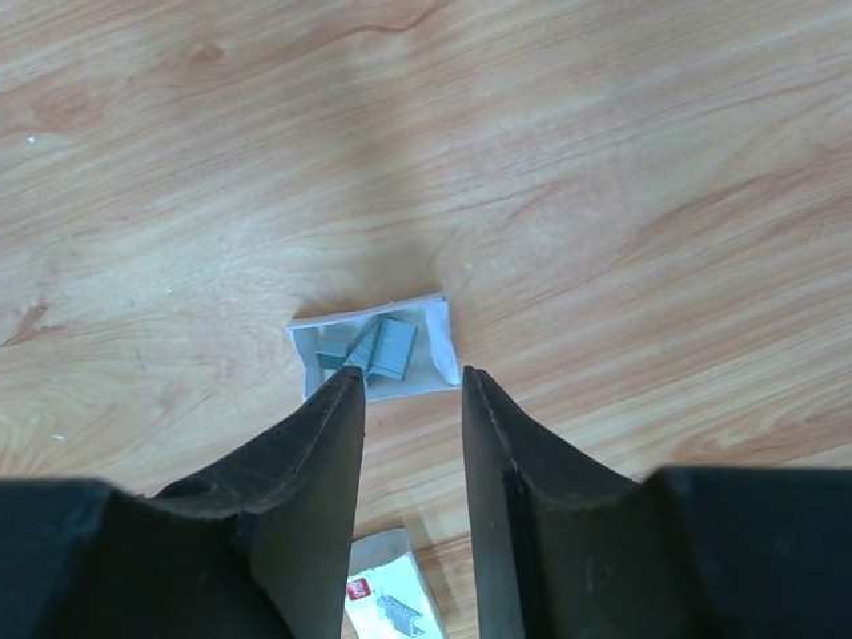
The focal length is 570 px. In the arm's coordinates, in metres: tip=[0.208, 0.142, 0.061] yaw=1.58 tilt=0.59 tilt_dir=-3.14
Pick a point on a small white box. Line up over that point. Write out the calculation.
Small white box: at (433, 376)
Going straight down, the gripper lands at: (397, 334)
Gap right in the picture ~ 0.012 m
Gap up in the picture ~ -0.015 m
Picture right, in the arm's axes = (cos(yaw), sin(yaw)) = (cos(1.58), sin(1.58)) = (-0.009, 1.000)
Picture up, in the arm's axes = (-sin(yaw), cos(yaw)) = (-1.000, -0.009)
Move = gap right * picture right + gap up * picture up = 0.012 * (-0.009, 1.000) + (-0.015) * (-1.000, -0.009) = (0.015, 0.012) m
Target = tip + move = (0.208, 0.142) + (0.015, 0.012) = (0.223, 0.154) m
Distance to move = sqrt(0.015**2 + 0.012**2) = 0.019 m
Lined up to begin with (within 0.02 m)? 0.019 < 0.02, so yes
